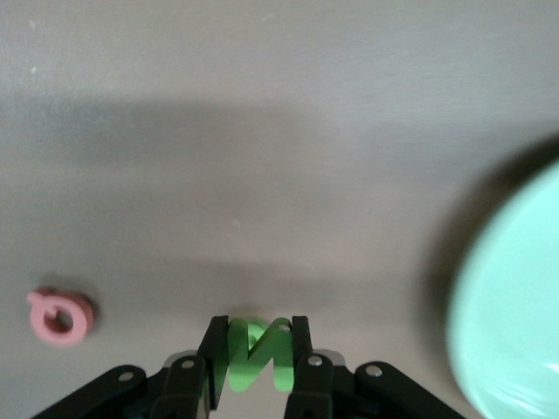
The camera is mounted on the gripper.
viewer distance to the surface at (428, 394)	3.8 inches
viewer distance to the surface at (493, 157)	7.1 inches
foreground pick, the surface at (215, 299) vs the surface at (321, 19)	the surface at (321, 19)
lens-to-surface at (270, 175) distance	7.2 inches
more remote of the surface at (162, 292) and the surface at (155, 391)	the surface at (162, 292)
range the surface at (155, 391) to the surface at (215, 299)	3.7 inches
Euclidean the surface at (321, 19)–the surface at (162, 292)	6.8 inches
